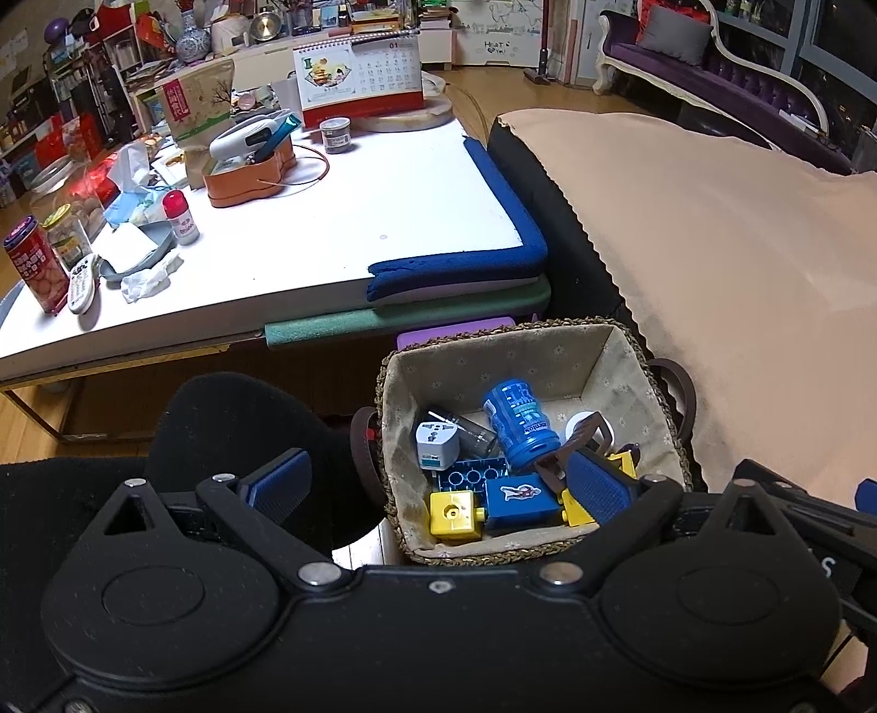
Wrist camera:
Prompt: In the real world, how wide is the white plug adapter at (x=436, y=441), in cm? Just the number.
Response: 3.8

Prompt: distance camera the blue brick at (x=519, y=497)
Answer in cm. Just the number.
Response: 28.9

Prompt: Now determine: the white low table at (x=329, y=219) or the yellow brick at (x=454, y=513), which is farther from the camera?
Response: white low table

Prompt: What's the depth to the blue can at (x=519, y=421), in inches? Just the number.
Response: 13.4

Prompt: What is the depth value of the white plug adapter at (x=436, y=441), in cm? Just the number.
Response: 32.9

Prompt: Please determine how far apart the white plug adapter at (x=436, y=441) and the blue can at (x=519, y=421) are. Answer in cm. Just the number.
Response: 7.3

